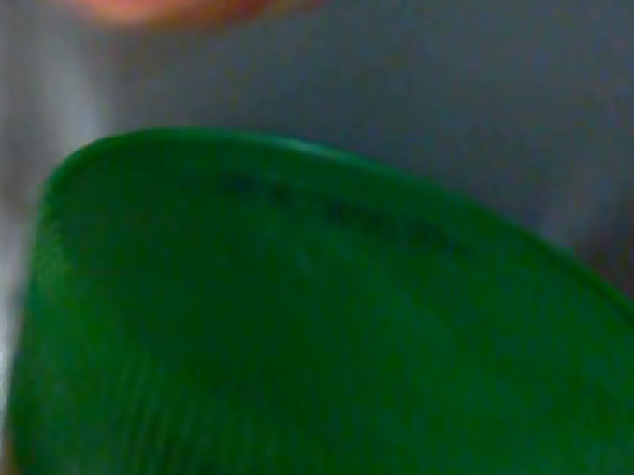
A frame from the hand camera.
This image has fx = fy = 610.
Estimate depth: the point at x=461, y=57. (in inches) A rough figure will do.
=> 4
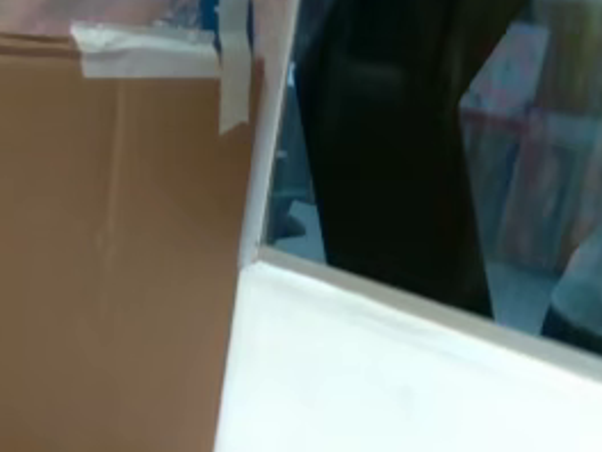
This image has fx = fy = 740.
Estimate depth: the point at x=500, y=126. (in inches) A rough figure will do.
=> 29
